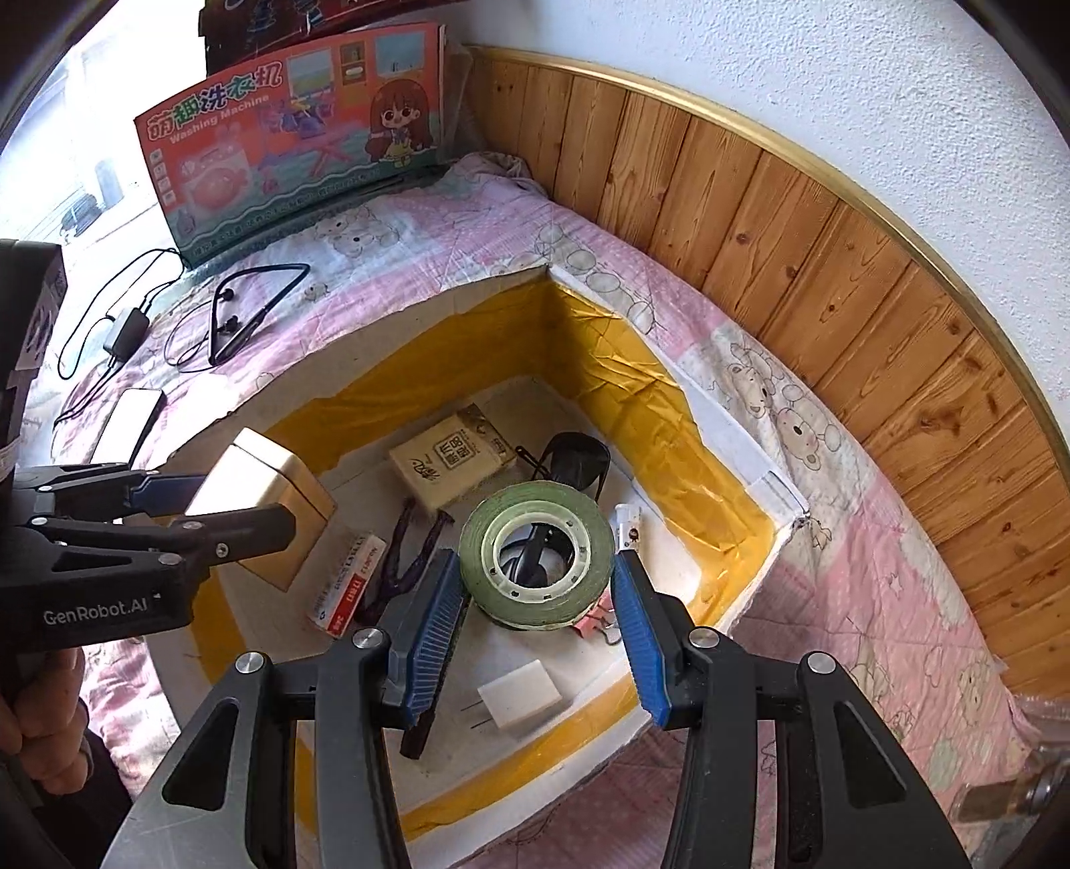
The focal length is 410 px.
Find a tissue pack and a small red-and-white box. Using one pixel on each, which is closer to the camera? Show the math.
Tissue pack: pixel (449, 462), depth ≈ 25.0 cm
Small red-and-white box: pixel (348, 589), depth ≈ 19.9 cm
Compare the depths: 19.9 < 25.0
Answer: small red-and-white box
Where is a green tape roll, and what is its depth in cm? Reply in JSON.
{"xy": [536, 555], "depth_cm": 12.6}
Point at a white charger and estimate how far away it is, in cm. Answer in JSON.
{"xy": [519, 696], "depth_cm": 20.3}
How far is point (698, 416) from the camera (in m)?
0.216
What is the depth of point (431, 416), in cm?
27.1
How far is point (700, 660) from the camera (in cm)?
6.8
